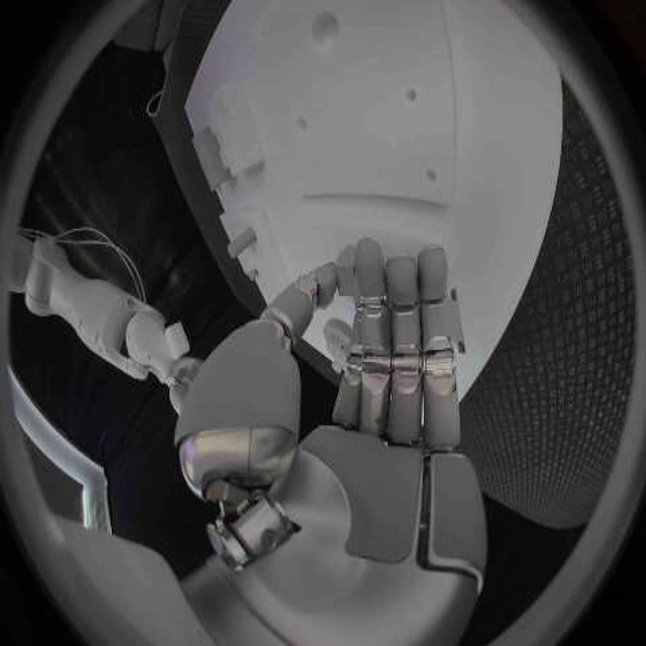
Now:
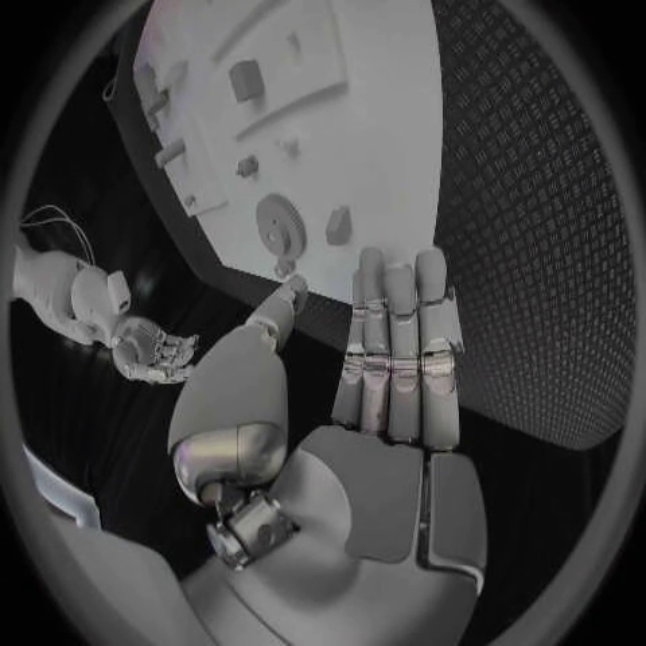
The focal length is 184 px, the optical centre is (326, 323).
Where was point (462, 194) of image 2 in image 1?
[484, 391]
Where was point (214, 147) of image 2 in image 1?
[288, 254]
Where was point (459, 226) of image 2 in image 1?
[476, 402]
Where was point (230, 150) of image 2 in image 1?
[307, 269]
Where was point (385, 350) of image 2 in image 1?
moved
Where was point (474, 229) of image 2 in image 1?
[485, 407]
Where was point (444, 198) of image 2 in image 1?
[472, 388]
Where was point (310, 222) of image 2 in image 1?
hidden
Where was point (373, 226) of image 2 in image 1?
hidden
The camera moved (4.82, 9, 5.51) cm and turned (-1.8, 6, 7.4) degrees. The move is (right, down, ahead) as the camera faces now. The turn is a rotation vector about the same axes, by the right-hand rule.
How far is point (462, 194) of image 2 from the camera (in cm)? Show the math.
Same point in image 1: (484, 391)
Lens distortion: too large to triangulate
Depth by eye ≈ 8.3 cm
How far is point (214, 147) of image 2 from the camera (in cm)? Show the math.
Same point in image 1: (288, 254)
Lens distortion: too large to triangulate
Depth by eye ≈ 14.1 cm
